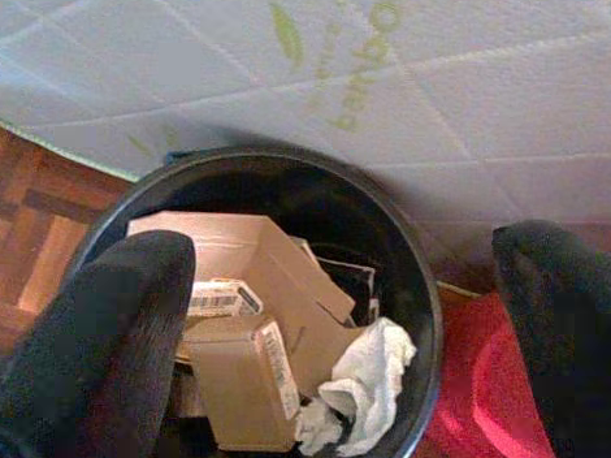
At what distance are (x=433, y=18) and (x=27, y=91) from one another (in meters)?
0.393

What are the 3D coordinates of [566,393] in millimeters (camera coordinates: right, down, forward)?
(39, 25, 78)

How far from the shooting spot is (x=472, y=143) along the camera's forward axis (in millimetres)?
306

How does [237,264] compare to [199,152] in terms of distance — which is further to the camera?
[237,264]

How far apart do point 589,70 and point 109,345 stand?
0.226 meters

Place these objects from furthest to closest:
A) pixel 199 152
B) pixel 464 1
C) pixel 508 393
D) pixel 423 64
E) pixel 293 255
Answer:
pixel 293 255 > pixel 199 152 > pixel 508 393 > pixel 423 64 > pixel 464 1

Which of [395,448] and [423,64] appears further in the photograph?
[395,448]

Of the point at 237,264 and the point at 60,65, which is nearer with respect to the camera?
the point at 60,65

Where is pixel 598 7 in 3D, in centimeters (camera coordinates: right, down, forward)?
(10.7, -8.1, 18.6)

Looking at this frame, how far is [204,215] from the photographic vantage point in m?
0.446

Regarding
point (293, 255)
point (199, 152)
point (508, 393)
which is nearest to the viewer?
point (508, 393)

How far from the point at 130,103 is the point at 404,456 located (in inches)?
13.02

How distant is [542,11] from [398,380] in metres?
0.279

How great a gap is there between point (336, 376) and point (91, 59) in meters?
0.308

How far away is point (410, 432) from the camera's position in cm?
35.5

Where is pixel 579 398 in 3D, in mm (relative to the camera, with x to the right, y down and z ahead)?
(39, 24, 74)

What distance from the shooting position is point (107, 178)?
69.4 centimetres

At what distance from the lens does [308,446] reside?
17.81 inches

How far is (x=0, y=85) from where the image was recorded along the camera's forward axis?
473 millimetres

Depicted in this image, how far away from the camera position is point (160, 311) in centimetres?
8.1

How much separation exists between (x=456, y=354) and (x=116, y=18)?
331mm

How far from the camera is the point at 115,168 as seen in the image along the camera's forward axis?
654 mm

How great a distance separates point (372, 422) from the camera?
391 mm
